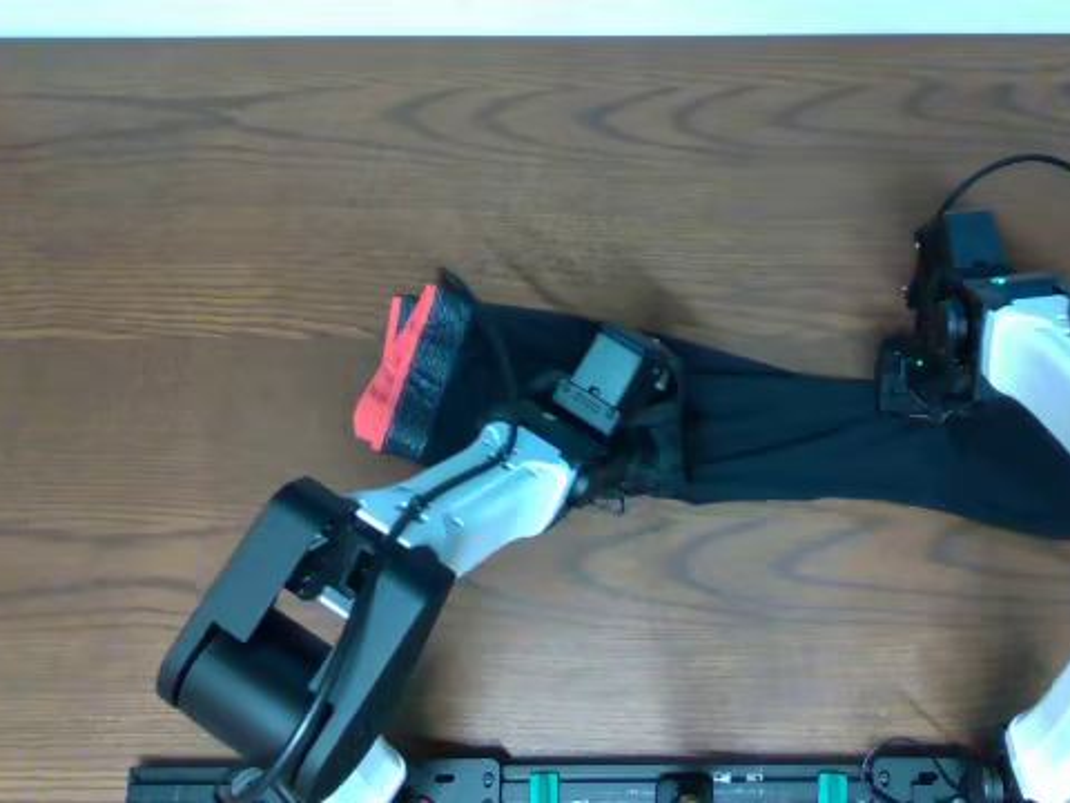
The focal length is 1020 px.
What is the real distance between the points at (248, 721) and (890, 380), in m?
0.578
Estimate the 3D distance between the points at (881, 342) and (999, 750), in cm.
33.1
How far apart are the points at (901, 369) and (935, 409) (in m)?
0.043
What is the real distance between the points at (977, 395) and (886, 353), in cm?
8.2
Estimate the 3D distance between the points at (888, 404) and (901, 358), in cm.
4.2
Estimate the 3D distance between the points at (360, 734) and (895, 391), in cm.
53.7
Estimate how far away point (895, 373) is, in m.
0.851
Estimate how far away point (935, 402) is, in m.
0.829
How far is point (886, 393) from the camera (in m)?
0.847
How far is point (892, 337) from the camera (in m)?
0.858
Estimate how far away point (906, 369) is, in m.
0.851
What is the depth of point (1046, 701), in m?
0.637
